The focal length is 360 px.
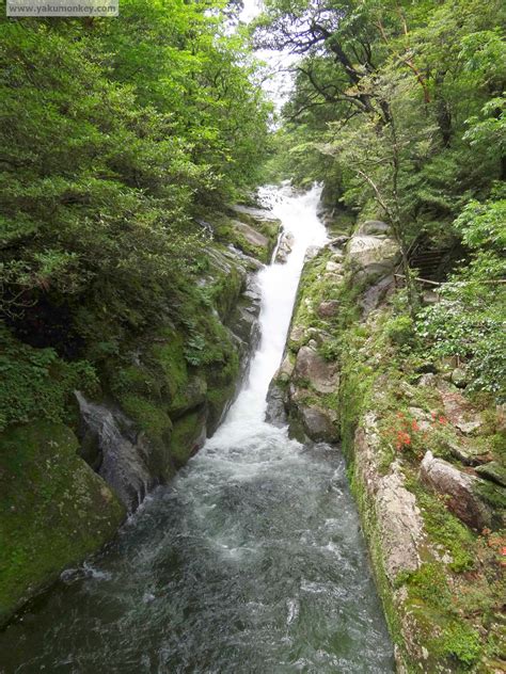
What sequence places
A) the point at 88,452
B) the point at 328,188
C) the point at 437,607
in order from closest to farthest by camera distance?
the point at 437,607, the point at 88,452, the point at 328,188

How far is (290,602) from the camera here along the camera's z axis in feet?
16.1

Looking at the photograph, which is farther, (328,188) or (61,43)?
(328,188)

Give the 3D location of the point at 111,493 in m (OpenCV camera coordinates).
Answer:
(-2.26, 2.50, 5.77)

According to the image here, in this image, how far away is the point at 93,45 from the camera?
5418 mm

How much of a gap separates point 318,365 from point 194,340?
3.72 m

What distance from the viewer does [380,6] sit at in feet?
39.6

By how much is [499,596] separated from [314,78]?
65.3 ft

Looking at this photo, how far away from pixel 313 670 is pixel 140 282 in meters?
7.12

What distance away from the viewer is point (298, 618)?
4688mm

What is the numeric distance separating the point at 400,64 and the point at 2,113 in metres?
12.1

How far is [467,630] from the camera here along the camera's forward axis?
3.67 metres

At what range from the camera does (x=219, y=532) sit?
6160mm

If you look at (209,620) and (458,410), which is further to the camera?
(458,410)

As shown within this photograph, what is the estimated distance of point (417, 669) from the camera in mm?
3641

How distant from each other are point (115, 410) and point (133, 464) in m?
1.05

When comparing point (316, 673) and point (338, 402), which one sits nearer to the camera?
point (316, 673)

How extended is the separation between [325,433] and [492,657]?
5.72 meters

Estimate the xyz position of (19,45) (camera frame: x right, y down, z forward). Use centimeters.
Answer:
(-245, -307, 380)

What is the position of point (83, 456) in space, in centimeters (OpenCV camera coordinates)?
(-276, 196, 589)

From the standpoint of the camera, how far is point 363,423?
7.32 meters

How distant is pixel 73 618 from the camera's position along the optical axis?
14.6ft

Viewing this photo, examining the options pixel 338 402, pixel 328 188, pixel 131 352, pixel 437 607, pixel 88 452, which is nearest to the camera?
pixel 437 607
